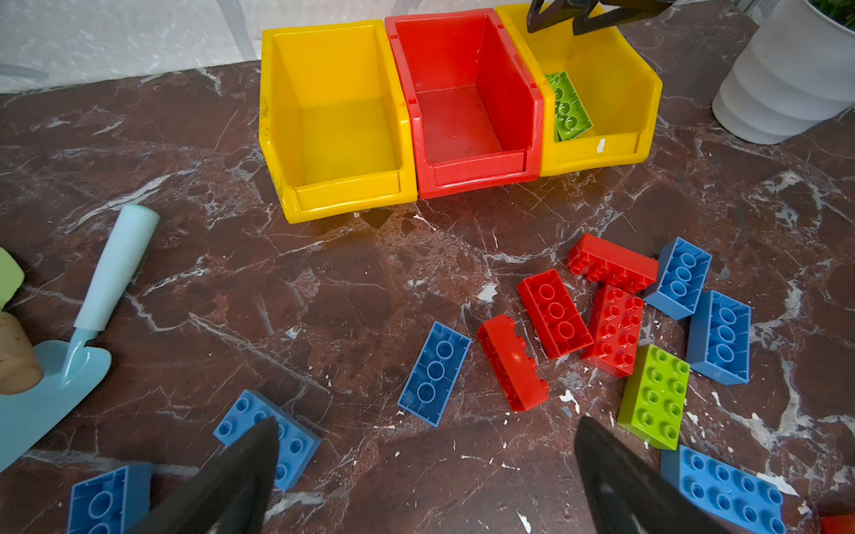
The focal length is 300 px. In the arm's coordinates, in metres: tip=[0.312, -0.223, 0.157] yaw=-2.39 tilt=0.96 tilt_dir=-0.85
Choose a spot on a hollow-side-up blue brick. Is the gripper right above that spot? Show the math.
Hollow-side-up blue brick: pixel (672, 295)
Spot straight below the gripper: (415, 434)
Offset right in the image ≈ 0.218 m
Offset up in the image ≈ 0.099 m
Image right, in the arm's axes = (cos(yaw), sin(yaw)) = (cos(-2.39), sin(-2.39)) = (-0.731, -0.683)
Image up, in the arm's axes = (-sin(yaw), cos(yaw)) = (0.683, -0.731)
Move = offset right * image right + offset up * image up = 0.218 * (-0.731, -0.683) + 0.099 * (0.683, -0.731) = (-0.092, -0.221) m
Goal = tip + move = (0.312, -0.223) + (-0.092, -0.221) = (0.220, -0.444) m
Length of the move = sqrt((-0.092)^2 + (-0.221)^2) = 0.239 m
Lined up (within 0.02 m)? 0.239 >= 0.02, so no
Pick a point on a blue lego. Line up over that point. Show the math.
Blue lego: pixel (434, 373)
Spot straight below the gripper: (415, 434)
Offset right in the image ≈ 0.013 m
Offset up in the image ≈ 0.039 m
Image right, in the arm's axes = (cos(yaw), sin(yaw)) = (cos(-2.39), sin(-2.39)) = (-0.731, -0.683)
Image up, in the arm's axes = (-sin(yaw), cos(yaw)) = (0.683, -0.731)
Move = offset right * image right + offset up * image up = 0.013 * (-0.731, -0.683) + 0.039 * (0.683, -0.731) = (0.017, -0.037) m
Goal = tip + move = (0.312, -0.223) + (0.017, -0.037) = (0.329, -0.260) m
Length of the move = sqrt(0.017^2 + (-0.037)^2) = 0.041 m
Lined up before moving (within 0.02 m)? 0.041 >= 0.02, so no
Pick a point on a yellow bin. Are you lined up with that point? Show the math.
Yellow bin: pixel (334, 119)
Spot straight below the gripper: (415, 434)
Offset right in the image ≈ -0.102 m
Offset up in the image ≈ 0.307 m
Image right, in the arm's axes = (cos(yaw), sin(yaw)) = (cos(-2.39), sin(-2.39)) = (-0.731, -0.683)
Image up, in the arm's axes = (-sin(yaw), cos(yaw)) = (0.683, -0.731)
Move = offset right * image right + offset up * image up = -0.102 * (-0.731, -0.683) + 0.307 * (0.683, -0.731) = (0.284, -0.155) m
Goal = tip + move = (0.312, -0.223) + (0.284, -0.155) = (0.596, -0.378) m
Length of the move = sqrt(0.284^2 + (-0.155)^2) = 0.324 m
Lined up (within 0.02 m)? 0.324 >= 0.02, so no
